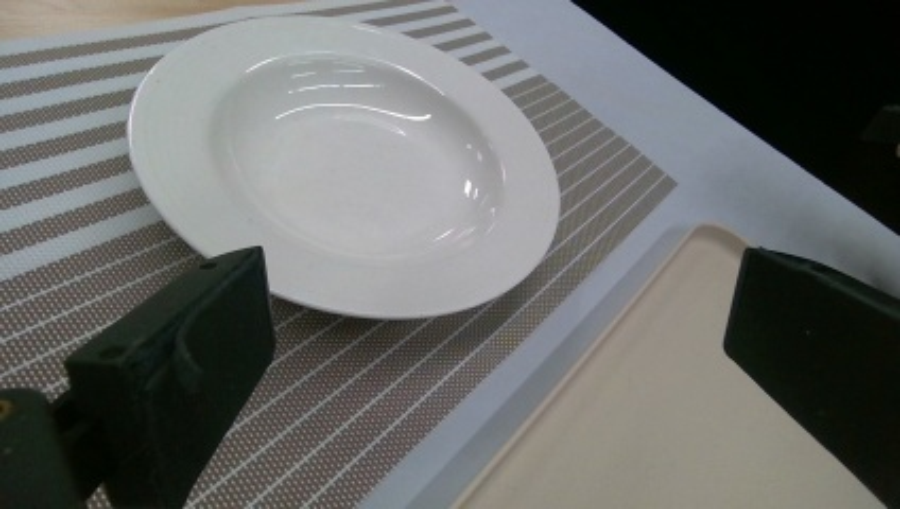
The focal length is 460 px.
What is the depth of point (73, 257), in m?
0.189
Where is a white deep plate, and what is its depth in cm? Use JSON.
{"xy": [332, 149], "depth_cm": 26.4}
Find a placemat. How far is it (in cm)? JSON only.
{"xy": [366, 380], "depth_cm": 19.7}
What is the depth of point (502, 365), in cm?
22.4
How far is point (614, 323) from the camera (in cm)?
24.4
